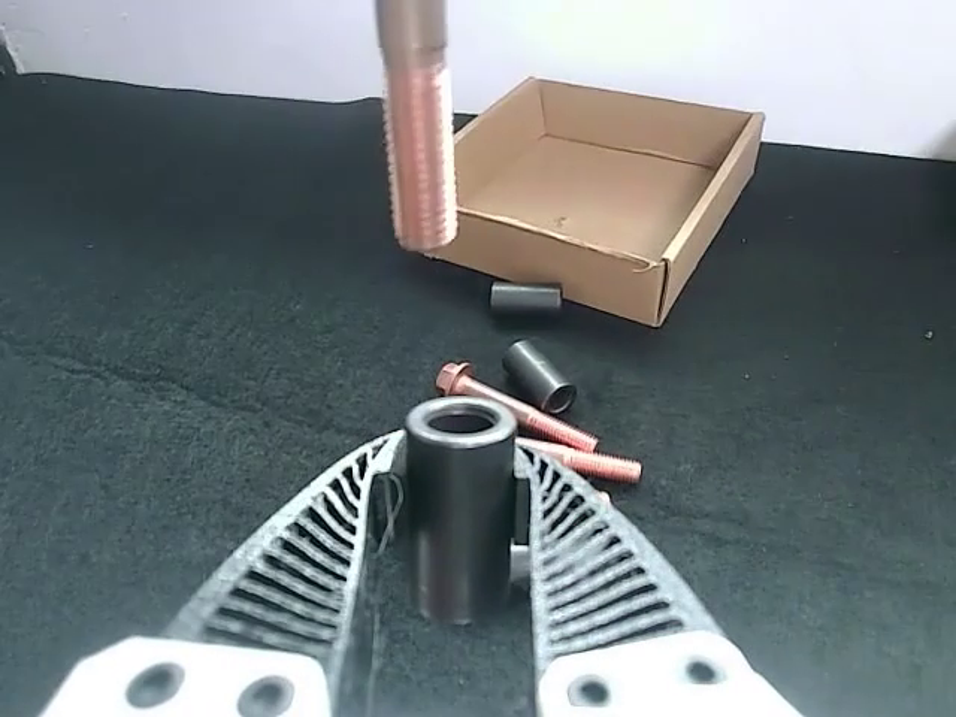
required jaw opening for the dark sleeve near (459, 510): 1.9 centimetres
length of the dark sleeve near (459, 510): 4.3 centimetres
the open cardboard box near (566, 265) distance from viewpoint: 33.9 centimetres
distance camera to the dark sleeve near (459, 510): 12.0 centimetres
